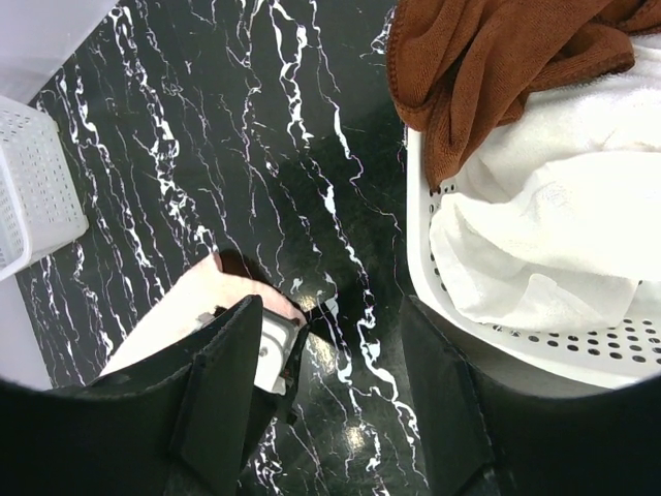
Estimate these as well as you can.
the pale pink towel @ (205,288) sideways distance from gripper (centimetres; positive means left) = +16
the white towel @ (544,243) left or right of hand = right
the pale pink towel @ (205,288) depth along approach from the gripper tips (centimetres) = 20
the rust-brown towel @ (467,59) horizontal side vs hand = right
